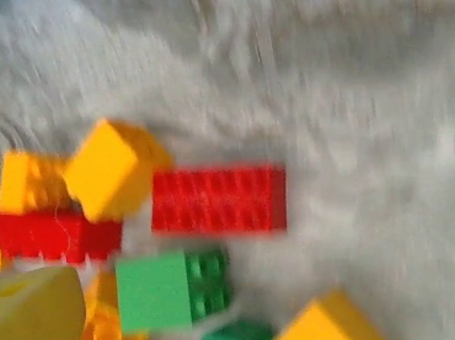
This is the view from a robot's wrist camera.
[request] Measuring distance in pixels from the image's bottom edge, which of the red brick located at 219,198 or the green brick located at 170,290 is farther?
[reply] The red brick.
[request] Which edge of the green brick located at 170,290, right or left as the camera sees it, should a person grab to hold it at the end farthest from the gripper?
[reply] Left.
